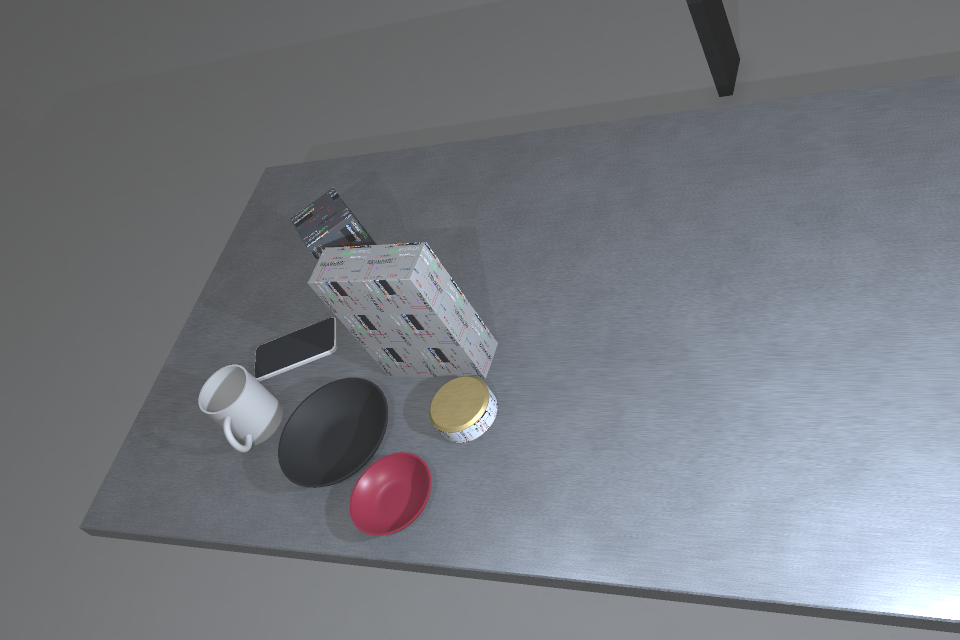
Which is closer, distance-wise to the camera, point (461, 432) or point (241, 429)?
point (461, 432)

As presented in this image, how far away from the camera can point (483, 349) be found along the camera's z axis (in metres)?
1.339

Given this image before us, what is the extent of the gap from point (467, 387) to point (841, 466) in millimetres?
466

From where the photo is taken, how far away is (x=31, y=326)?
3152 millimetres

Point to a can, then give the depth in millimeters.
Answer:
[463,409], 1282 millimeters

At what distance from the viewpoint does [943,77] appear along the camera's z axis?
131.9cm

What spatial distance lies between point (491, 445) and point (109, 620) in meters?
1.396

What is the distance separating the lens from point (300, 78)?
132.42 inches

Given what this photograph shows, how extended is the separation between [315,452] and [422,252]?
352mm

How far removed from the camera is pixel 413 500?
126.9 centimetres

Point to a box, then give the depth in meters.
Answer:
[404,310], 1.259 meters

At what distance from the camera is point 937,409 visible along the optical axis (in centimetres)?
105.2

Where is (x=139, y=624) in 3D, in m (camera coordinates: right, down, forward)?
(-0.744, 0.665, 2.220)

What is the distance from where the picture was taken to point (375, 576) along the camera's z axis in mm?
2027

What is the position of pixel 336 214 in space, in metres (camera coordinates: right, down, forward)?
(-0.187, -0.137, 1.322)

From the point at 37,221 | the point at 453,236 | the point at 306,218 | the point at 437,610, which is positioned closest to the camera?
the point at 306,218

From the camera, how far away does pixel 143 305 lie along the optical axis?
9.701ft

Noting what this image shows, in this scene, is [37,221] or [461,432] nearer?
[461,432]

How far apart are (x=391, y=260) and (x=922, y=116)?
2.295ft
